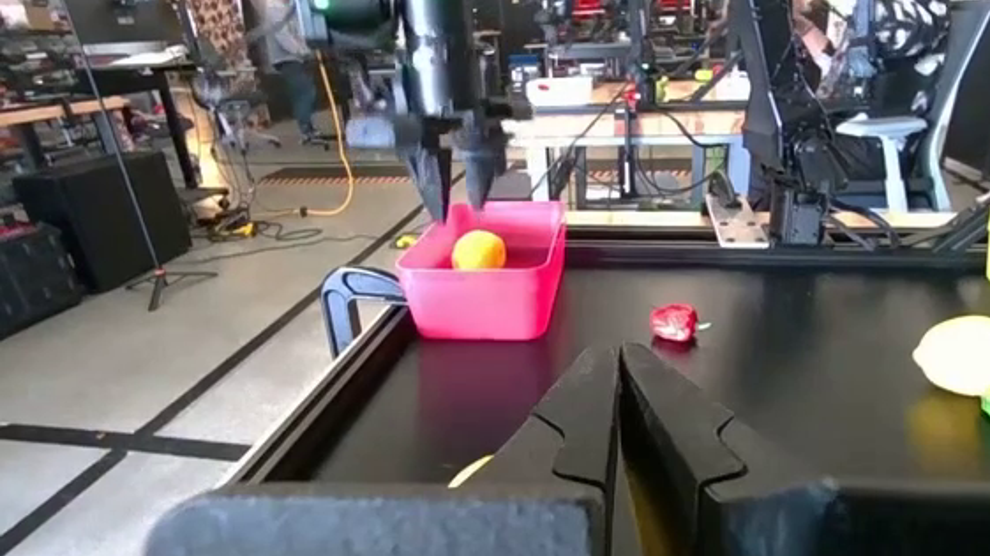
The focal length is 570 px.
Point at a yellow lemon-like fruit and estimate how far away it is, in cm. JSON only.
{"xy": [975, 355], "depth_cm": 36.8}
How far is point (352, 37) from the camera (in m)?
0.46
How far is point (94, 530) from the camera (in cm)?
138.8
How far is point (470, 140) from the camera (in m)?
0.50
